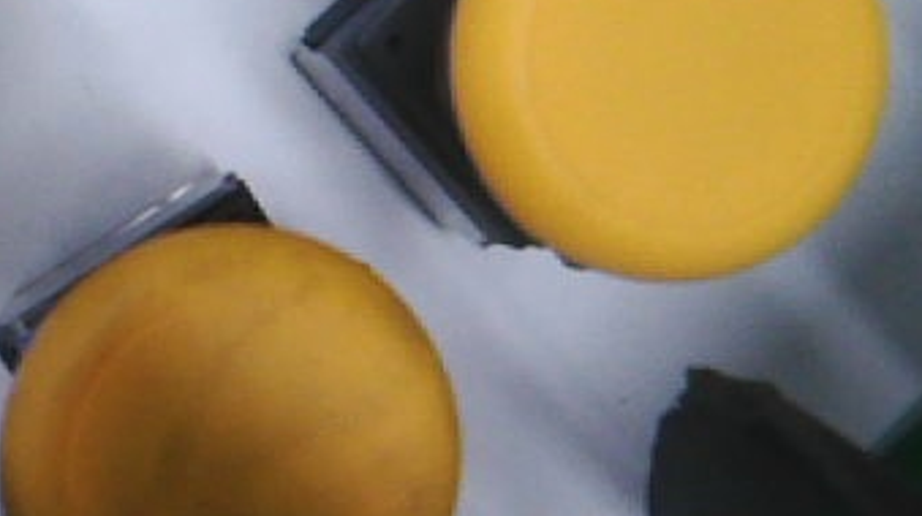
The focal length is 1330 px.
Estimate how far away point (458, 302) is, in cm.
18.8
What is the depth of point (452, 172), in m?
0.151
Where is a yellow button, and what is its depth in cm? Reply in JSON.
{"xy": [229, 471], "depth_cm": 10.7}
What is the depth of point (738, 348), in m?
0.193
